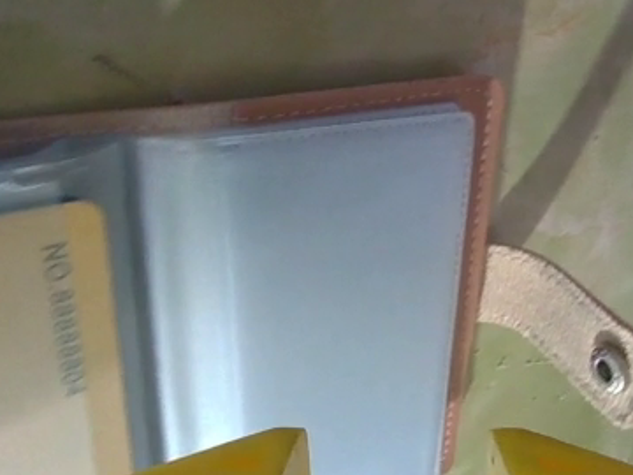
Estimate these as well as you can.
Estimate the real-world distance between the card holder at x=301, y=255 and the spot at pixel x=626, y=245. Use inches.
My estimate is 4.8 in.
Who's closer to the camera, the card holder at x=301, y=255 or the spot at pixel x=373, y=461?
The card holder at x=301, y=255 is nearer.
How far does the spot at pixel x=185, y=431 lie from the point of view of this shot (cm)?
12.0 cm from the camera.
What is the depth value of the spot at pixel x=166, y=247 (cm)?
It's roughly 10.5 cm from the lens.
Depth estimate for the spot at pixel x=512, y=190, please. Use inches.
Approximately 6.3 in.
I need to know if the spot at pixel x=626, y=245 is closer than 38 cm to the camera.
Yes
